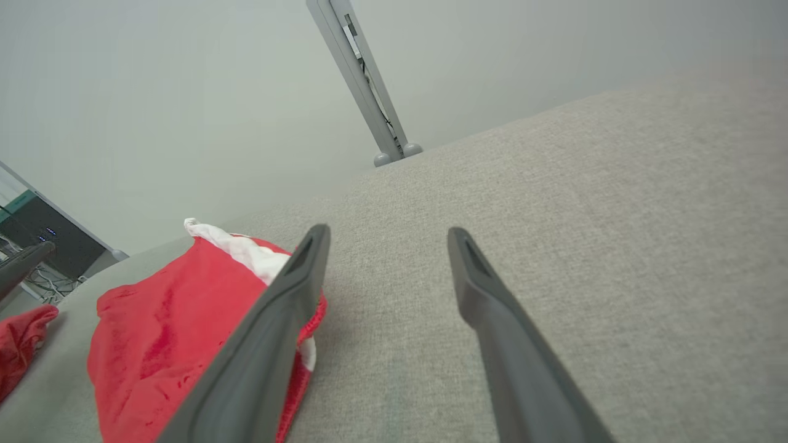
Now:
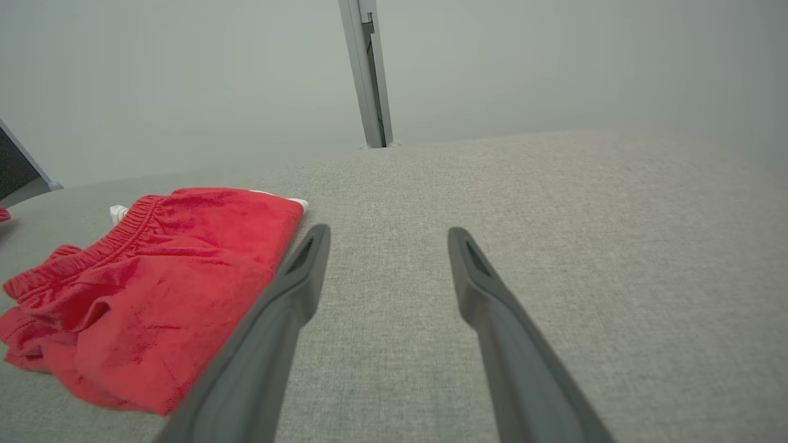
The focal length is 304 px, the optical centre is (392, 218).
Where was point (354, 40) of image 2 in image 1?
[338, 46]
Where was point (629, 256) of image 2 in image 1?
[724, 301]
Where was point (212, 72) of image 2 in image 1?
[214, 120]
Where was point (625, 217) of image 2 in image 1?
[709, 227]
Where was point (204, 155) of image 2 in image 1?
[231, 199]
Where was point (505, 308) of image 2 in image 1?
on the gripper
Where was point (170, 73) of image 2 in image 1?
[178, 131]
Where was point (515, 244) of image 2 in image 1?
[546, 301]
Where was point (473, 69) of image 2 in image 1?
[476, 41]
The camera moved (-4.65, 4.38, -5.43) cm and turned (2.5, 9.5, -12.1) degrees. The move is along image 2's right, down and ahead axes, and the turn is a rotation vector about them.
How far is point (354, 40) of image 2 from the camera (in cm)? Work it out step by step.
Match in image 1: (338, 46)
Lens distortion: small
With the camera's turn undone = (338, 46) rotated by (-2.5, -9.5, 12.1) degrees = (323, 45)
Disparity in x = 323 - 354 = -31 px
Pixels from centre = 323 - 392 = -69 px
Depth = (focal length * move right - pixels from centre * move ahead) / disparity = (304 * (-4.65) - (-69) * (-5.43)) / (-31) = (-1413.6 - 374.67) / (-31) = -1788.27 / (-31) = 57.7 cm
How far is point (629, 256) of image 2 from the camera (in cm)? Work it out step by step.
Match in image 1: (724, 301)
Lens distortion: too large to triangulate
Depth ≈ 19.7 cm
